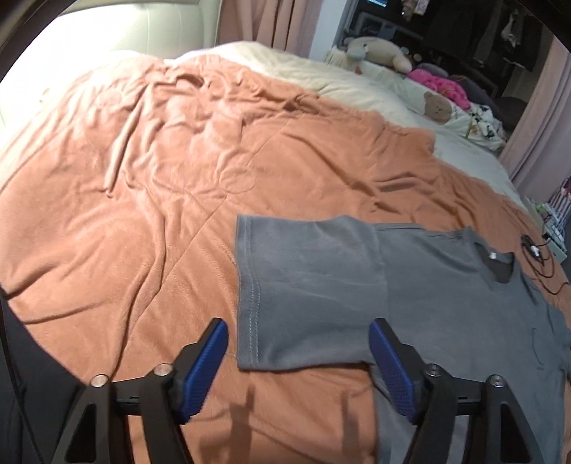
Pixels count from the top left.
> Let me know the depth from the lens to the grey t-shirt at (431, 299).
The camera is 28.5 centimeters from the grey t-shirt at (431, 299).
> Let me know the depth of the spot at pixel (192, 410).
The camera is 5.8 centimeters from the spot at pixel (192, 410).
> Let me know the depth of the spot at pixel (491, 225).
The camera is 42.3 centimeters from the spot at pixel (491, 225).
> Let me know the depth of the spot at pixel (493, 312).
The camera is 27.1 centimeters from the spot at pixel (493, 312).
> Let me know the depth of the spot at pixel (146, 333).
The camera is 18.5 centimeters from the spot at pixel (146, 333).
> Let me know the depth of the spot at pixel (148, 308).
The camera is 20.3 centimeters from the spot at pixel (148, 308).
